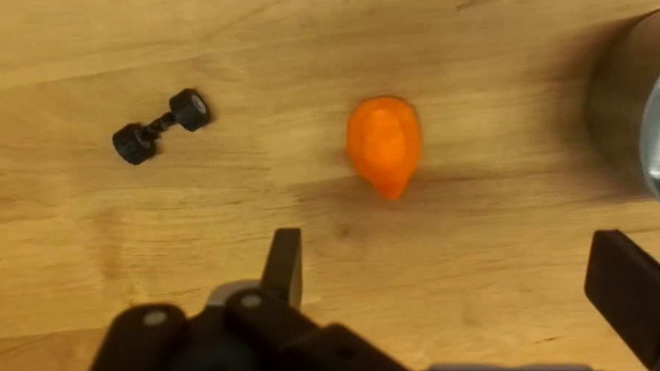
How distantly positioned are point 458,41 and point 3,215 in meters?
0.279

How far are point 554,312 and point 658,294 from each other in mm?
206

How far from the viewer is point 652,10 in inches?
10.20

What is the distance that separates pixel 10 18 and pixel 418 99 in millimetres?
218

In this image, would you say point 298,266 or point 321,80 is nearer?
point 298,266

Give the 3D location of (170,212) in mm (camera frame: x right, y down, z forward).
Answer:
(-92, 16, 314)

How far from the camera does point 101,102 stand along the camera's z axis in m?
0.296

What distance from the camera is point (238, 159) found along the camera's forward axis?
0.300m

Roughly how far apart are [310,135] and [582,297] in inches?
7.28

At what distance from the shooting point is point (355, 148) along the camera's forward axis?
26.9 centimetres

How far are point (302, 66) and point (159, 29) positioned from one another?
76 mm

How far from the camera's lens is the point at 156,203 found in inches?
12.30

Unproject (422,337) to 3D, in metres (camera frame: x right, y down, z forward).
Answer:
(0.057, 0.094, 0.328)

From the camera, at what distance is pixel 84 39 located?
0.286m

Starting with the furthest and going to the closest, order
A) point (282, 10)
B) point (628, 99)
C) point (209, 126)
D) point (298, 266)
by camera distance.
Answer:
point (209, 126)
point (282, 10)
point (628, 99)
point (298, 266)

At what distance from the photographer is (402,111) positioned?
0.265 m

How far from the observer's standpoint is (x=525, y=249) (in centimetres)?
30.4

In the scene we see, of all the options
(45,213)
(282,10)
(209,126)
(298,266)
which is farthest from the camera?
(45,213)

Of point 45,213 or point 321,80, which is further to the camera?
point 45,213

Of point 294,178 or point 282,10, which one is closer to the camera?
point 282,10

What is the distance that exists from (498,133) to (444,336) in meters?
0.129

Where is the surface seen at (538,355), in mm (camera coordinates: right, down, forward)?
(128, 105, 326)

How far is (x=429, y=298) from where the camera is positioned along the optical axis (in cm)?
31.9
